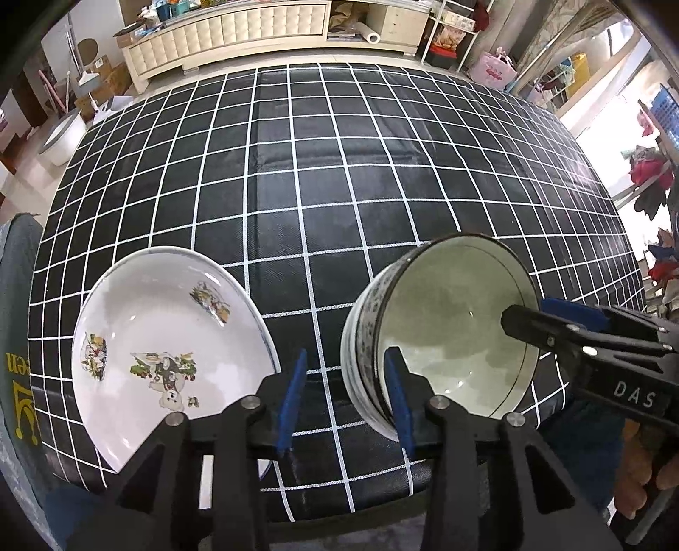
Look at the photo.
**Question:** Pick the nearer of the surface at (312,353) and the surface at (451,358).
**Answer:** the surface at (451,358)

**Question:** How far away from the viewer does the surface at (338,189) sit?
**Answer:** approximately 9.1 inches

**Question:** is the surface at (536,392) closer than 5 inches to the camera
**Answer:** no

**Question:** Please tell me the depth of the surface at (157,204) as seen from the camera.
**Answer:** approximately 8.1 inches

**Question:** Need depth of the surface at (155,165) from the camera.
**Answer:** approximately 8.6 inches

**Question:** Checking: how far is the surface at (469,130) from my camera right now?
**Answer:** approximately 11.7 inches

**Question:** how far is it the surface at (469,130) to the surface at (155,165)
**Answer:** approximately 16.4 inches

